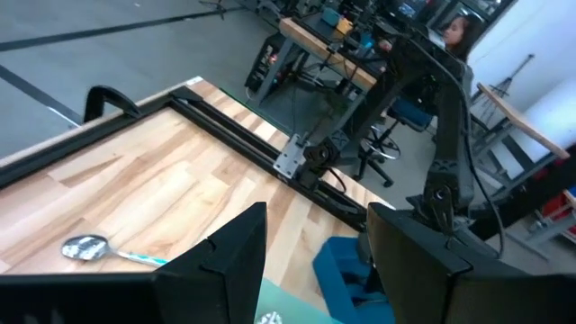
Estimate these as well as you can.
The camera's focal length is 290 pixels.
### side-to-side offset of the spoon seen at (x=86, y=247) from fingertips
Left 28.1 centimetres.

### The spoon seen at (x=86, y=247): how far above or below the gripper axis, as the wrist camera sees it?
Down 17.8 centimetres.

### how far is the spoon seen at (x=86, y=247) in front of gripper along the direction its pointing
22.3 centimetres.

